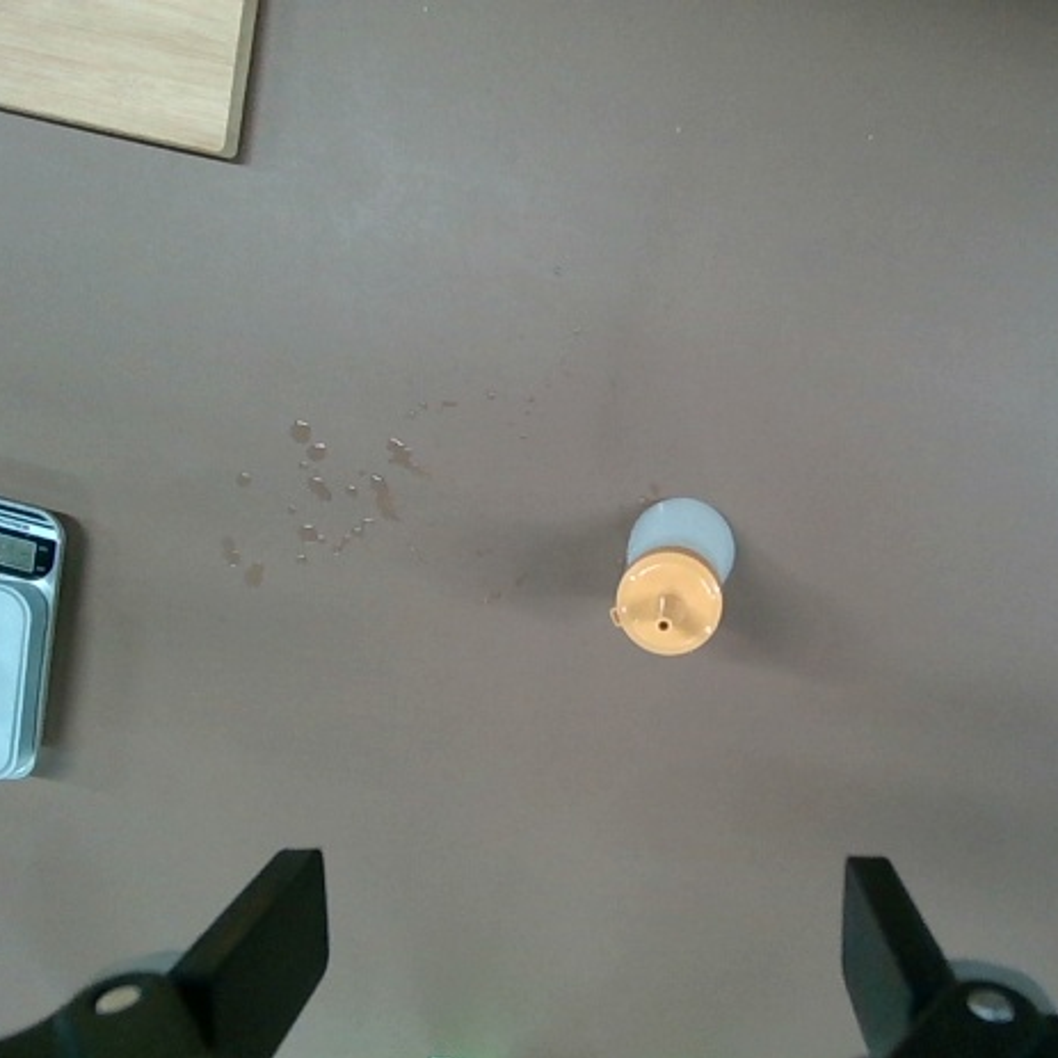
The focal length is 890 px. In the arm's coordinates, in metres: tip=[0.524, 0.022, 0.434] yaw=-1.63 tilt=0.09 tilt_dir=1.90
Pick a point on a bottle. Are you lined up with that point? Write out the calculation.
Bottle: at (672, 581)
Where the gripper would land: (667, 590)
Offset right in the image ≈ 0.003 m
Offset up in the image ≈ 0.005 m
Image right, in the arm's axes = (cos(yaw), sin(yaw)) = (cos(-1.63), sin(-1.63)) = (-0.059, -0.998)
Image up, in the arm's axes = (-sin(yaw), cos(yaw)) = (0.998, -0.059)
Move = offset right × image right + offset up × image up = 0.003 × (-0.059, -0.998) + 0.005 × (0.998, -0.059) = (0.005, -0.003) m
Goal = tip + move = (0.524, 0.022) + (0.005, -0.003) = (0.529, 0.019) m
Distance to move = √(0.005² + (-0.003)²) = 0.006 m
Lined up (within 0.02 m)? 0.006 < 0.02, so yes
